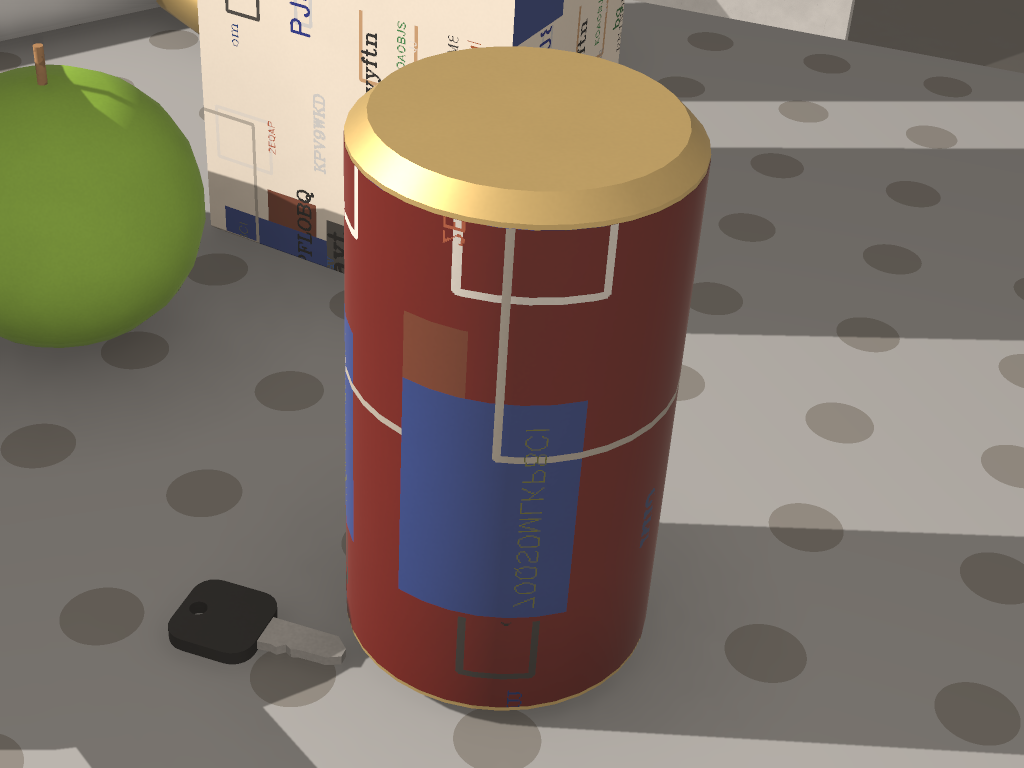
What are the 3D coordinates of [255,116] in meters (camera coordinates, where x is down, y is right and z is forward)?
(-0.076, -0.073, 0.454)

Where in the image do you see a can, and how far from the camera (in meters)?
[512, 365], 0.277 meters

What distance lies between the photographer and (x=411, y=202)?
10.46 inches

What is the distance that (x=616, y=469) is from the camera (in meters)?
0.298

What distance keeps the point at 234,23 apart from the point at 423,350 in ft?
0.641

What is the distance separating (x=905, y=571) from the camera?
375mm

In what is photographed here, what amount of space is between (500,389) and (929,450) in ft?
0.571

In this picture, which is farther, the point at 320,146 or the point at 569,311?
the point at 320,146

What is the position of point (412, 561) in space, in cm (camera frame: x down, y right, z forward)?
(3.4, -1.9, 31.0)

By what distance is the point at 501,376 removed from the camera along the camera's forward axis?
27.8 centimetres

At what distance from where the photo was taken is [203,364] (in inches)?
16.81

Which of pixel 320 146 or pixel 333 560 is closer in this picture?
pixel 333 560

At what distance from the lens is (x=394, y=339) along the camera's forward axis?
284 mm

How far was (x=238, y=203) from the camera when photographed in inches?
18.68

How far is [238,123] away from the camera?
459mm

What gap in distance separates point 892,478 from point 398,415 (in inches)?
6.38

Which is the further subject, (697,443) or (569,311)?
(697,443)

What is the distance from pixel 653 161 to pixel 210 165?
0.231 metres
